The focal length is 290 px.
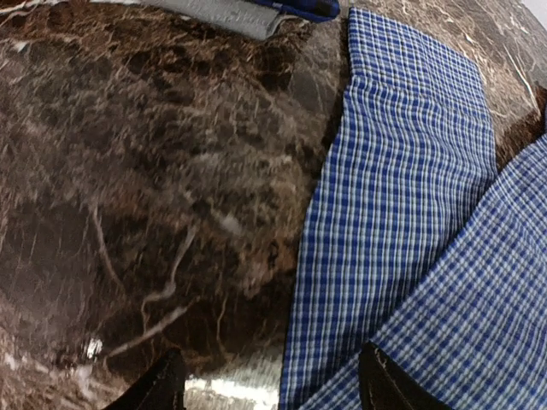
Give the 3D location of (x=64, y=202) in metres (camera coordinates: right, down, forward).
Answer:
(-0.086, -0.002, 0.105)

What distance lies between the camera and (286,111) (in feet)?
0.425

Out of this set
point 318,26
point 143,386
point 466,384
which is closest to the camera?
point 143,386

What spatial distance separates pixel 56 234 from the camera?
4.07 inches

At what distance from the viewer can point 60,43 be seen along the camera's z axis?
107 millimetres

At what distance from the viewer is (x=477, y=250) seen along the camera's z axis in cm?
12.7

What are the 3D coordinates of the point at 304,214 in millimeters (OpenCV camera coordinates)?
(17, 4, 128)

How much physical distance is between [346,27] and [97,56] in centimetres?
13.4

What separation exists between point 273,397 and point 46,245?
0.406 ft

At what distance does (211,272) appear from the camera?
0.117 meters

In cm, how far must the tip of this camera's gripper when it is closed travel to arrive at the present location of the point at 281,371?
3.6

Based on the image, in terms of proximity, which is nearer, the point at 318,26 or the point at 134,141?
the point at 134,141

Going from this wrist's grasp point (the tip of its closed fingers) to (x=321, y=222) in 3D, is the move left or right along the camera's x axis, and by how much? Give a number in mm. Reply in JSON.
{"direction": "right", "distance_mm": 22}

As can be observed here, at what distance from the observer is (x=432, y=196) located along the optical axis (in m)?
0.139

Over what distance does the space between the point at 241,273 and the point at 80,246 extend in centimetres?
7.0

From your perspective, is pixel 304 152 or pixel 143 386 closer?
pixel 143 386

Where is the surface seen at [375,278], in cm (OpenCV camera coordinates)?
(5.2, 3.5, 13.0)

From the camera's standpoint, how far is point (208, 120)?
122 mm

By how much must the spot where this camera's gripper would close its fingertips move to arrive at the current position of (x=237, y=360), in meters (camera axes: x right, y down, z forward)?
(-0.015, 0.014, 0.024)

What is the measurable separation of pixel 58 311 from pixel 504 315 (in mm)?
215

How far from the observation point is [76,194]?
10.7 cm

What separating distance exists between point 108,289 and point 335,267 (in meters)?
0.099

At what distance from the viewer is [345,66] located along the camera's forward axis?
0.139 m

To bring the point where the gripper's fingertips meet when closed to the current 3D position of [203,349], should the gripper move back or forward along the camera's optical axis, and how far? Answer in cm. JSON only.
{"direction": "forward", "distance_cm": 2.1}

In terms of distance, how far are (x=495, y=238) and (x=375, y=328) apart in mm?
85

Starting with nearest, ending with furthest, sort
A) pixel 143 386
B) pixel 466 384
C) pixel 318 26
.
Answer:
pixel 143 386 → pixel 466 384 → pixel 318 26

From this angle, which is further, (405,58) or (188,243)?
(405,58)
